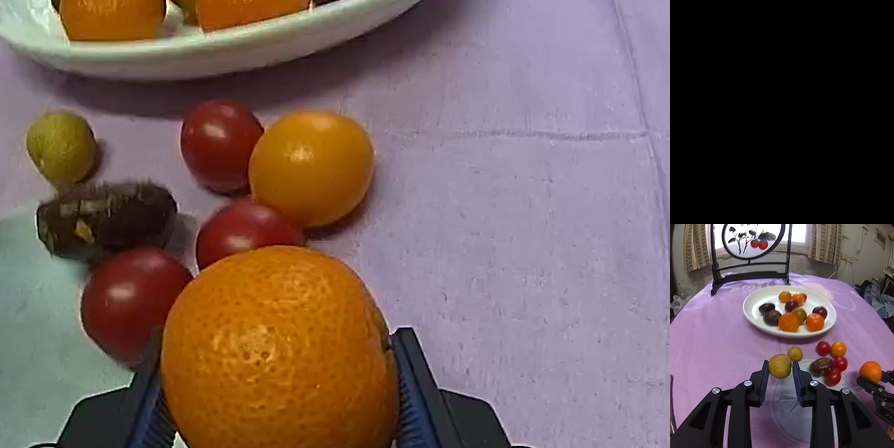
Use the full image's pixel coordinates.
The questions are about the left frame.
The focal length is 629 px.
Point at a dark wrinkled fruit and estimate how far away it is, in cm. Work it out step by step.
Pixel: (106, 214)
Edges: (38, 232), (184, 215)
Size in pixels = √((184 − 38)² + (232 − 215)²) = 147 px
Actual size ≈ 4.2 cm
Depth = focal length × actual size / size in pixels = 629 × 4.2 / 147 = 18.0 cm
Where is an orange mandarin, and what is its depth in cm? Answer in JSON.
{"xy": [279, 371], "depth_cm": 9.0}
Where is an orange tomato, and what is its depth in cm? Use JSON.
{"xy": [309, 167], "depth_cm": 17.5}
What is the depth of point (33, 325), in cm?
18.3
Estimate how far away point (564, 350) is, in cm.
15.1
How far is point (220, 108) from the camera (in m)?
0.20
